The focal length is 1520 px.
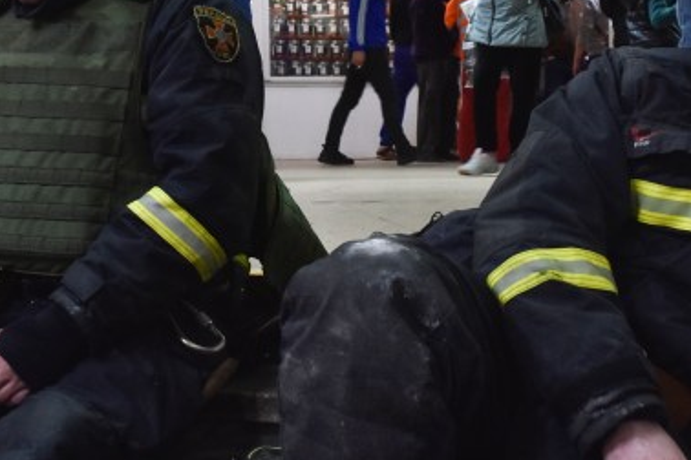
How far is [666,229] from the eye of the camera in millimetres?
2331

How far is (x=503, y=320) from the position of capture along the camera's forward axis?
2191mm

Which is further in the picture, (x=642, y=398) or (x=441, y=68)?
(x=441, y=68)

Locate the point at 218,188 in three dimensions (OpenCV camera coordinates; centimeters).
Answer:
(-23, -7, 270)

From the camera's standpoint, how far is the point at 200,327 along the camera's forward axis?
2780 millimetres

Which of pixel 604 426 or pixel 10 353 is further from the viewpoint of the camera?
pixel 10 353

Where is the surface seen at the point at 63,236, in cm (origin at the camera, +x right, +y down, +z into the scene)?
(-51, 1, 277)

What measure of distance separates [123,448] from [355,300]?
28.5 inches

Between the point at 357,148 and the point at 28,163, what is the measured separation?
46.3ft

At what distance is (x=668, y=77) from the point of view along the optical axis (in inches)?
93.8

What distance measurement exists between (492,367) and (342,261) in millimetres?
262

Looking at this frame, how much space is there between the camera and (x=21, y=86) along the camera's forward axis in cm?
282

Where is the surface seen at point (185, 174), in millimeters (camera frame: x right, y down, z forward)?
(-282, -98, 2691)

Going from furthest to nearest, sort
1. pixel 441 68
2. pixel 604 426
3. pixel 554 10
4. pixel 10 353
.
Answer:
1. pixel 441 68
2. pixel 554 10
3. pixel 10 353
4. pixel 604 426

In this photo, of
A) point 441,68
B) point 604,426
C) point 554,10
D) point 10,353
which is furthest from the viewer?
point 441,68

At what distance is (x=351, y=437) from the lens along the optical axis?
203 cm

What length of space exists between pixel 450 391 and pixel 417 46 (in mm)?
10971

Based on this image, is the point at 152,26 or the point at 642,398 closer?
the point at 642,398

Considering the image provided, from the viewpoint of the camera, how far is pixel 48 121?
2.79 metres

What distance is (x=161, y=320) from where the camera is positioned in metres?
2.75

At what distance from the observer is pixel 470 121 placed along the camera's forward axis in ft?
38.8

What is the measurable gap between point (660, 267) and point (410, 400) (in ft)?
1.71

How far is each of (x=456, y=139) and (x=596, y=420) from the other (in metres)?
11.8
